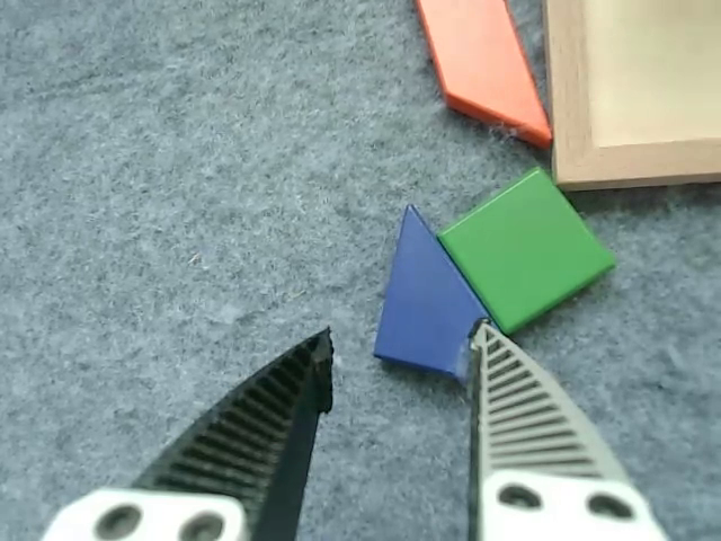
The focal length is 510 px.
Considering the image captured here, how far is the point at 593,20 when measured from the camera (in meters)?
0.153

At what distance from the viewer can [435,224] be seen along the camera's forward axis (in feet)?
0.518

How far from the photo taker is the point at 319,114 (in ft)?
0.568

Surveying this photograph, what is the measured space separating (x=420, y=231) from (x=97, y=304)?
120 millimetres

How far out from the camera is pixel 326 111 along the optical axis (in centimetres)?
17.3

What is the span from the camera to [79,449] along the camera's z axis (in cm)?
17.5

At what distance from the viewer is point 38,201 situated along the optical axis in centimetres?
19.7

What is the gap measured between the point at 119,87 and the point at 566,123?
6.34 inches

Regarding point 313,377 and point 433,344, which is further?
point 433,344

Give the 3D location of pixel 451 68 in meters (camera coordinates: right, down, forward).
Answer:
(0.027, -0.061, 0.154)

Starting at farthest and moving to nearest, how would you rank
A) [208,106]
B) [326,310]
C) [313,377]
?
1. [208,106]
2. [326,310]
3. [313,377]

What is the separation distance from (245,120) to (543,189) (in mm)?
104

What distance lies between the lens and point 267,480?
0.082 meters

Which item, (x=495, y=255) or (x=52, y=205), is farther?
(x=52, y=205)

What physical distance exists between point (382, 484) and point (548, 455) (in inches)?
3.13

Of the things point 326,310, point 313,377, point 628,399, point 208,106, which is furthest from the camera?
point 208,106

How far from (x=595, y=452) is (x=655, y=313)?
0.074 m

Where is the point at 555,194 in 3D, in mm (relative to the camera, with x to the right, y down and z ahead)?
(54, -21, 141)

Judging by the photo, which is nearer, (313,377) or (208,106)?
(313,377)

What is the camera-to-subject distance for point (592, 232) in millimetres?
138

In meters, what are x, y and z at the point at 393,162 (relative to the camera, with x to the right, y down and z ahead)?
(0.011, -0.035, 0.164)

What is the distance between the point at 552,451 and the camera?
82 mm
